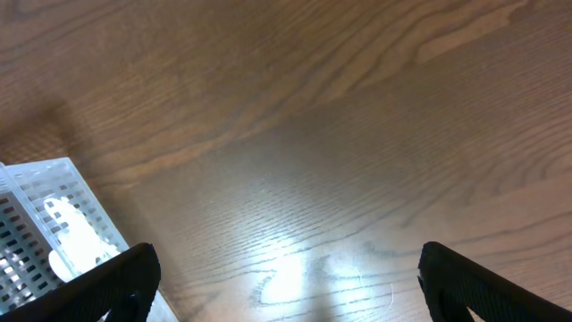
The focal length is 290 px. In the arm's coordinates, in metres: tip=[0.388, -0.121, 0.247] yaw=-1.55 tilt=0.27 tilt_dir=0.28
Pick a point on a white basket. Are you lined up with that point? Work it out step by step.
White basket: at (52, 213)
Spot straight below the gripper: (299, 152)
Offset right in the image ≈ -0.268 m
Offset up in the image ≈ -0.061 m
Image right, in the arm's axes = (cos(yaw), sin(yaw)) = (cos(-1.55), sin(-1.55)) = (0.021, -1.000)
Image up, in the arm's axes = (-sin(yaw), cos(yaw)) = (1.000, 0.021)
Move = offset right × image right + offset up × image up = -0.268 × (0.021, -1.000) + (-0.061) × (1.000, 0.021) = (-0.067, 0.267) m
Goal = tip + move = (0.388, -0.121) + (-0.067, 0.267) = (0.321, 0.146) m
Distance to move = √((-0.067)² + 0.267²) = 0.275 m
Lined up (within 0.02 m)? 0.275 ≥ 0.02, so no
